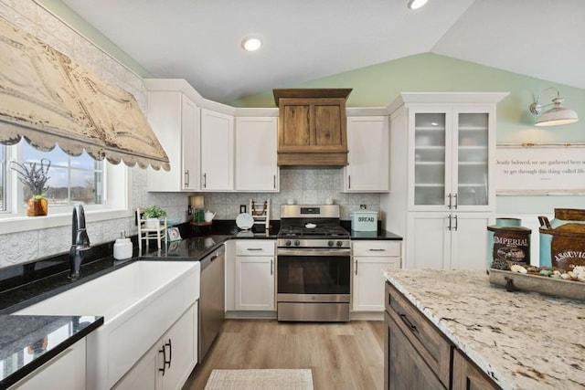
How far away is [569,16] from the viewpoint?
2510 millimetres

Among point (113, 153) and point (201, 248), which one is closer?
point (113, 153)

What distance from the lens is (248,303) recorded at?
115 inches

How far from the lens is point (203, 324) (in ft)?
6.95

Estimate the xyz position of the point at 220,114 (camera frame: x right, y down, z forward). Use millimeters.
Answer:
(-811, -909, 3078)

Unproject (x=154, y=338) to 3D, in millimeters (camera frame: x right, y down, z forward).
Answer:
(-699, 730, 1385)

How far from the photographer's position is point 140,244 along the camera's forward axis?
220cm

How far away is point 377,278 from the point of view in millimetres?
2898

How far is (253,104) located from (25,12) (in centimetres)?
235

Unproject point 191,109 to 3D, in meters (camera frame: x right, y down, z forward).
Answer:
(-1.01, -0.86, 2.72)

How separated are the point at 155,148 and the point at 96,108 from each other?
50 cm

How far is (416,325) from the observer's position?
1084 millimetres

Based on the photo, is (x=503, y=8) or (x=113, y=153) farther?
(x=503, y=8)

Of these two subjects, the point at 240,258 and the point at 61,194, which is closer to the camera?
the point at 61,194

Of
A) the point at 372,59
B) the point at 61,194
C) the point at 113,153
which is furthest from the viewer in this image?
the point at 372,59

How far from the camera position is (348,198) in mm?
3529

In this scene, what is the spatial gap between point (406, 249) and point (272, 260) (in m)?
1.39

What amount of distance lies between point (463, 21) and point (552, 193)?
94.4 inches

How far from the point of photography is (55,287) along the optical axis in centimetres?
129

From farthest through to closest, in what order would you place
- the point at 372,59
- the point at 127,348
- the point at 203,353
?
the point at 372,59 → the point at 203,353 → the point at 127,348

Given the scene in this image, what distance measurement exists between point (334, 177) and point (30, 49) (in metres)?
2.90

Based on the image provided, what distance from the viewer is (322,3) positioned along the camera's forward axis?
2.11 metres

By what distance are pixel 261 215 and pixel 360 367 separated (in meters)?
1.94
